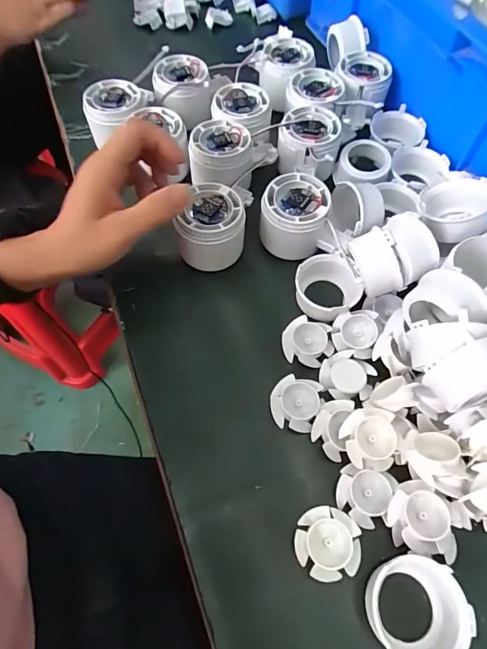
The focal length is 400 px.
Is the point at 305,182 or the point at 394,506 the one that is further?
the point at 305,182

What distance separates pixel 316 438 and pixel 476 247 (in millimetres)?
184

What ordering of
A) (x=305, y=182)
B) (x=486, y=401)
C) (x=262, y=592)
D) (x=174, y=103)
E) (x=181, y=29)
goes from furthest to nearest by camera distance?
(x=181, y=29), (x=174, y=103), (x=305, y=182), (x=486, y=401), (x=262, y=592)

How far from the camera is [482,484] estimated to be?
0.788 feet

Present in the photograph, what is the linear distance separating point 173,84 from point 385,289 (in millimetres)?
286

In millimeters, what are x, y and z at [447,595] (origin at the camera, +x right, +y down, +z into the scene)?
(117, 155, 229)

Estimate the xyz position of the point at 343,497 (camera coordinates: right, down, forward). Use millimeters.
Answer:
(66, 115, 268)

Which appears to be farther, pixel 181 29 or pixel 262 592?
pixel 181 29

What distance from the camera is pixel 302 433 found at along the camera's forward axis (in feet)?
0.942

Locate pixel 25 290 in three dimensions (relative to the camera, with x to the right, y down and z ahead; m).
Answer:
(-0.172, -0.027, 0.316)

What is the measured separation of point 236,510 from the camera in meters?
0.272

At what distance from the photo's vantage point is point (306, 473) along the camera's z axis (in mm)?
282

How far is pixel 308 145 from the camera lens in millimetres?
361

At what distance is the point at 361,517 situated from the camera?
0.857 ft

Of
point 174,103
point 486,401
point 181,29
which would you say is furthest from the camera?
point 181,29

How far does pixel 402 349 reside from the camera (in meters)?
0.302

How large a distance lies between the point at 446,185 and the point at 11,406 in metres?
1.044

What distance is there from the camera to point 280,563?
0.256 meters

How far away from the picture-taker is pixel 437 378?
0.262 m

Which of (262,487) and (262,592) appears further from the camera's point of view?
(262,487)

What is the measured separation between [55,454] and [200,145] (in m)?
0.395

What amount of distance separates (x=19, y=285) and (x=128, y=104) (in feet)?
0.670

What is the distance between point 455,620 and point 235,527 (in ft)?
0.440
